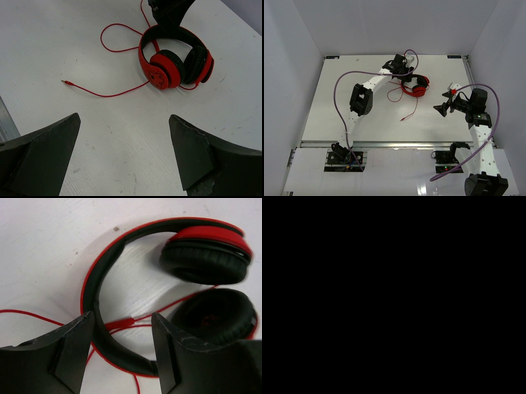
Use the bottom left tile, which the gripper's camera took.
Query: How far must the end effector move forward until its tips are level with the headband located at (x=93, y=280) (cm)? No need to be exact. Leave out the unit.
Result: 3
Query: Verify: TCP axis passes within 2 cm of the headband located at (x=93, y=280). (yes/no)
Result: No
